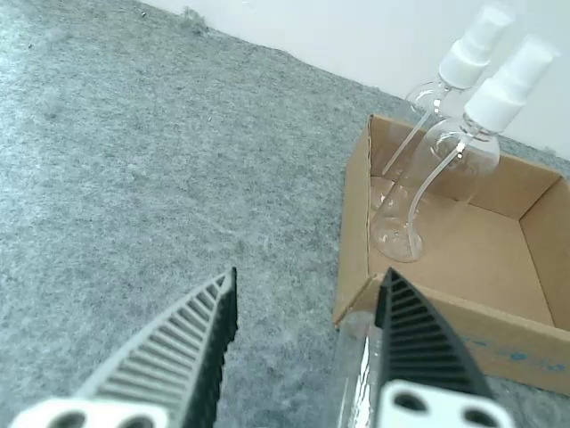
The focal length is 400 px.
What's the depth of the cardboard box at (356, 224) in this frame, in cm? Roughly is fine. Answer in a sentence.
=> The camera sees the cardboard box at (356, 224) at a depth of 25 centimetres.
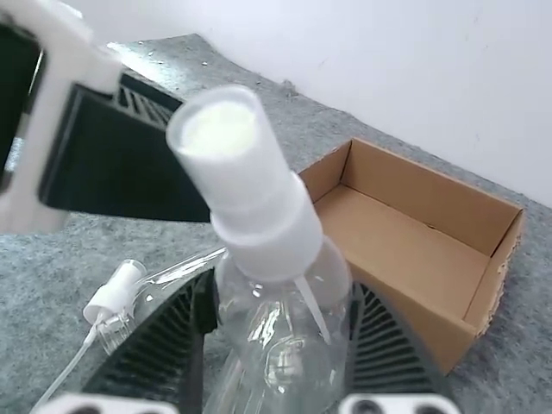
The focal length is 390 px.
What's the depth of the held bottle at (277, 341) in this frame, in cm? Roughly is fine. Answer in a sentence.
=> The camera sees the held bottle at (277, 341) at a depth of 11 centimetres.
